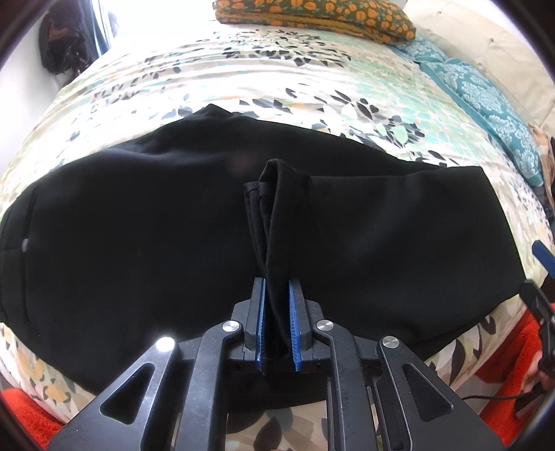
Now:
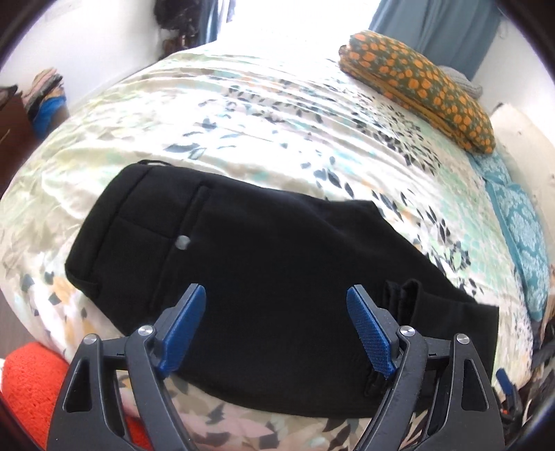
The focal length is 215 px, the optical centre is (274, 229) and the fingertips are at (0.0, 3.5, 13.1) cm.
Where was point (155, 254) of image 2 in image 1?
[17, 265]
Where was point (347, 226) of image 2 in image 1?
[175, 144]
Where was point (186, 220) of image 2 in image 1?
[27, 225]
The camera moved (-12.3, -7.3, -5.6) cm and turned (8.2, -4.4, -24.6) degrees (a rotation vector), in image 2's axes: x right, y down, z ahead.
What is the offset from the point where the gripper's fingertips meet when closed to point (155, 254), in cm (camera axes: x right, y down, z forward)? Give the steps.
In image 1: (17, 265)
Lens distortion: too large to triangulate
Depth: about 15.2 cm
Right of the camera: about -9.5 cm
Down from the camera: about 2.0 cm
From the fingertips = (right, down, depth) - fingertips = (-9.5, 2.0, 15.2) - (0.0, 3.5, 13.1) = (-9.5, -1.5, 2.1) cm
Would the fingertips close on that exact spot? no
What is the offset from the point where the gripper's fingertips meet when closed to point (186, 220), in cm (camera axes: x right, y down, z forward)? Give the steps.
In image 1: (27, 225)
Lens distortion: too large to triangulate
Depth: about 16.9 cm
Right of the camera: about -7.4 cm
Down from the camera: about -0.8 cm
From the fingertips = (right, down, depth) - fingertips = (-7.4, -0.8, 16.9) - (0.0, 3.5, 13.1) = (-7.4, -4.3, 3.8) cm
Would the fingertips close on that exact spot? no
